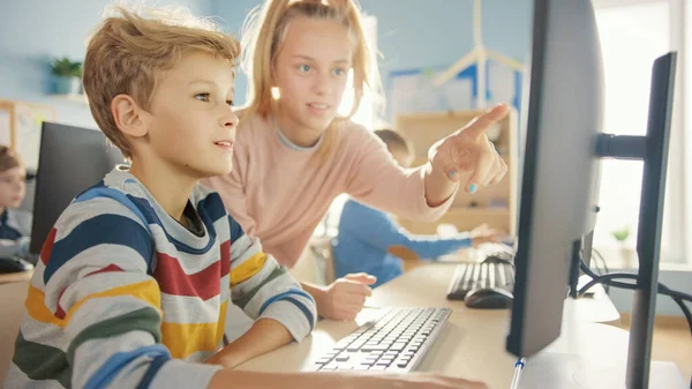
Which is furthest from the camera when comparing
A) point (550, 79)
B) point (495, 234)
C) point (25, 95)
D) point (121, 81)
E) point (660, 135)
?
point (25, 95)

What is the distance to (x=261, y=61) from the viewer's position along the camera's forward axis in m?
1.14

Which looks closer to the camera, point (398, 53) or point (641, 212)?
point (641, 212)

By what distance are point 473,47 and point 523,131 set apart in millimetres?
4076

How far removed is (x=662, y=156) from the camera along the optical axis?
484 mm

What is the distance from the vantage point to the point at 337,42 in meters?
1.10

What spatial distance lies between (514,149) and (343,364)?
3265 millimetres

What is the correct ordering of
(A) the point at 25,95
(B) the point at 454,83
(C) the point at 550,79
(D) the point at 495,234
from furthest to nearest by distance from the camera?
1. (B) the point at 454,83
2. (A) the point at 25,95
3. (D) the point at 495,234
4. (C) the point at 550,79

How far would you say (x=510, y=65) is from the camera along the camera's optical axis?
13.3 feet

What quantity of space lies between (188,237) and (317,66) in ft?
1.63

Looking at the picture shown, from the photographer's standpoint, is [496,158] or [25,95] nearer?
[496,158]

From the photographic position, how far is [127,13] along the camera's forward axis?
0.77 metres

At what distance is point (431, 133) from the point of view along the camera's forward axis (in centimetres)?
407

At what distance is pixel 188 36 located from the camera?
29.4 inches

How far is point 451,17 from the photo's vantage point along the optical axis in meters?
4.32

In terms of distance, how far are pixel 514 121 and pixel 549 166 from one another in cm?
357

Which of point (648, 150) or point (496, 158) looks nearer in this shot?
point (648, 150)

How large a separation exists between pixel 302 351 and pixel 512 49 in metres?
3.85

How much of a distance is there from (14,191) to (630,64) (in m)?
2.72

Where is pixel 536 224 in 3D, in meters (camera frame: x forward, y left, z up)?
(0.39, -0.13, -0.02)

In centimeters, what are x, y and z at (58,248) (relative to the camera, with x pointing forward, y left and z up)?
(55, 28, -5)

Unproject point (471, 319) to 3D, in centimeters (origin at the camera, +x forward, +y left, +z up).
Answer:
(94, -21, -21)

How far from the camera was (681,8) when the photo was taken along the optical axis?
329cm
